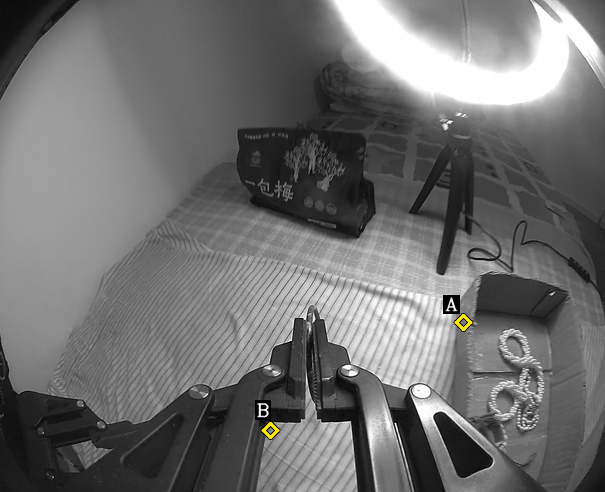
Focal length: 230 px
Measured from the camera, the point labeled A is 7.3 inches away.
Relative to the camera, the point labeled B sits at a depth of 7.2 inches.
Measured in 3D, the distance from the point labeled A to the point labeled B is 8.5 inches.
